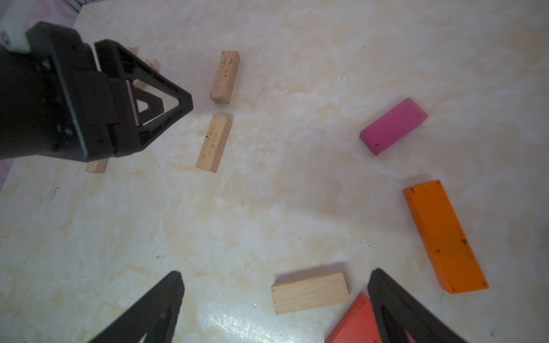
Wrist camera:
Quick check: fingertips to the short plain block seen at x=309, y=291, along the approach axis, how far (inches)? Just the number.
2.4
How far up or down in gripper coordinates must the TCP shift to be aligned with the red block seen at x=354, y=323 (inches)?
down: 4.2
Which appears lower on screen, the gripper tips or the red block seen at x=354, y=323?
the red block seen at x=354, y=323
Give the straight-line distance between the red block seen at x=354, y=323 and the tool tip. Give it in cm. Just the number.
13.6
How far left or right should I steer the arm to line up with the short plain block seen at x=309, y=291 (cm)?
right: 3.7
